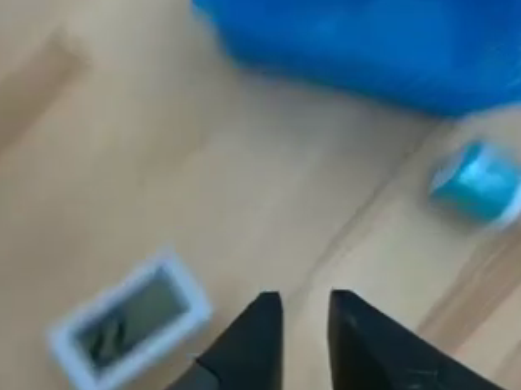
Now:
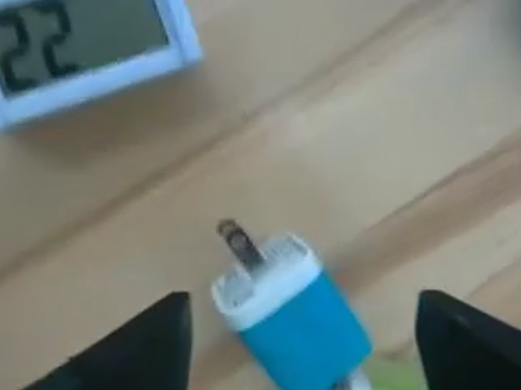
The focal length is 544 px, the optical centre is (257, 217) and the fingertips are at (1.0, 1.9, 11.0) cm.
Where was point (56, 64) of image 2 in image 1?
[123, 345]
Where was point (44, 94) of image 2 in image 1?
[120, 366]
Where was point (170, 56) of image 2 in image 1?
[189, 317]
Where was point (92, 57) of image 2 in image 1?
[144, 334]
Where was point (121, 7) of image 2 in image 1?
[153, 301]
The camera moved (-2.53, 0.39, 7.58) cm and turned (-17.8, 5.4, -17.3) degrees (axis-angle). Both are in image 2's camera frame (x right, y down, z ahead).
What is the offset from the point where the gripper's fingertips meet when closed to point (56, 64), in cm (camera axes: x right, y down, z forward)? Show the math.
Same point in image 1: (123, 345)
Lens distortion: small
With the camera's turn undone = (123, 345) rotated by (17.8, -5.4, 17.3) degrees = (62, 123)
Disparity in y = 123 - 64 = 59 px
Pixels from centre = 123 - 217 = -94 px
Depth = (focal length * move down - pixels from centre * move ahead) / disparity = (544 * 0.39 - (-94) * 7.58) / 59 = (212.16 - (-712.52)) / 59 = 924.68 / 59 = 15.7 cm
Right of the camera = (x - centre x) * depth / focal length = (56 - 257) * 15.7 / 544 = -5.8 cm
Down from the camera = (y - centre y) * depth / focal length = (64 - 217) * 15.7 / 544 = -4.4 cm
From the fingertips = (right, down, depth) - fingertips = (-5.8, -4.4, 15.7) - (1.0, 1.9, 11.0) = (-6.8, -6.3, 4.7) cm
Would the fingertips close on that exact spot? no
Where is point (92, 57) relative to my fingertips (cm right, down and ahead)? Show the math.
Same point in image 1: (144, 334)
Lens distortion: small
With the camera's turn undone = (144, 334) rotated by (17.8, -5.4, 17.3) degrees = (86, 119)
Disparity in y = 119 - 57 = 62 px
Pixels from centre = 119 - 217 = -98 px
Depth = (focal length * move down - pixels from centre * move ahead) / disparity = (544 * 0.39 - (-98) * 7.58) / 62 = (212.16 - (-742.84)) / 62 = 955 / 62 = 15.4 cm
Right of the camera = (x - centre x) * depth / focal length = (92 - 257) * 15.4 / 544 = -4.7 cm
Down from the camera = (y - centre y) * depth / focal length = (57 - 217) * 15.4 / 544 = -4.5 cm
From the fingertips = (right, down, depth) - fingertips = (-4.7, -4.5, 15.4) - (1.0, 1.9, 11.0) = (-5.7, -6.4, 4.4) cm
Would the fingertips close on that exact spot? no
